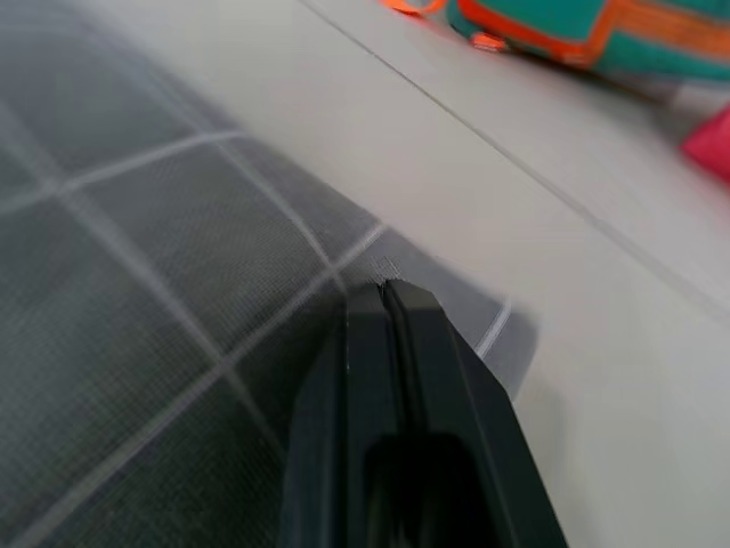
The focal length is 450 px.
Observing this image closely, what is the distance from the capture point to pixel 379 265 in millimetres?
104

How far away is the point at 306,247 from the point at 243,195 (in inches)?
0.75

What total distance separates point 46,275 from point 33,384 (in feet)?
0.061

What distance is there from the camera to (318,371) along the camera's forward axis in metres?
0.065

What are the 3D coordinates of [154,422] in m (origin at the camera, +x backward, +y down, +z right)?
(-0.070, 0.023, -0.032)

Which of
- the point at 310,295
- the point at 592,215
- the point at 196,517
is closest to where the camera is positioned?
the point at 196,517

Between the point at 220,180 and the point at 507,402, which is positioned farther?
the point at 220,180

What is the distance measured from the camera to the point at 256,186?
4.10 inches

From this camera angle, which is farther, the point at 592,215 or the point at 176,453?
the point at 592,215

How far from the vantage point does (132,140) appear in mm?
98

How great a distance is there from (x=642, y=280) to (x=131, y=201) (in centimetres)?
18.3

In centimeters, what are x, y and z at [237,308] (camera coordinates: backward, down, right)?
(-8.5, 0.6, -2.3)

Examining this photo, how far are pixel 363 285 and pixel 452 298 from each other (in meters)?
0.026

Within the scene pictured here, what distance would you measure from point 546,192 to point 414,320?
158 millimetres

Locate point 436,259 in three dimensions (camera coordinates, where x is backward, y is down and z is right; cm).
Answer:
(-11.5, -0.4, 2.0)

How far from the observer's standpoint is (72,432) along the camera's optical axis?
66mm

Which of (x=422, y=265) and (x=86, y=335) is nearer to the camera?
(x=86, y=335)

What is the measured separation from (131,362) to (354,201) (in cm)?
6.4

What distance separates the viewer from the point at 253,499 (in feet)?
0.217

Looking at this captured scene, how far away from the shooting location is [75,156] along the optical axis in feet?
0.294

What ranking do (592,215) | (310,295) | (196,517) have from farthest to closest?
(592,215) > (310,295) > (196,517)

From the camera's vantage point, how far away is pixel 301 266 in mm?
95

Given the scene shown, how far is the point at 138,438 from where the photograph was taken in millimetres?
69
